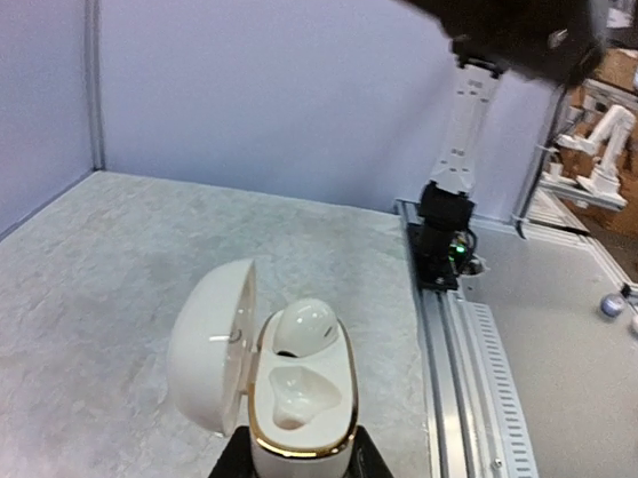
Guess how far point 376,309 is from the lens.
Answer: 534 mm
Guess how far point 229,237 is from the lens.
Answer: 639 mm
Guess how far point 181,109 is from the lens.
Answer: 789 mm
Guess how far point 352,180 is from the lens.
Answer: 842 mm
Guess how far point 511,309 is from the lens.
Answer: 571 mm
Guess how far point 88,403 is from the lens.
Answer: 331 mm
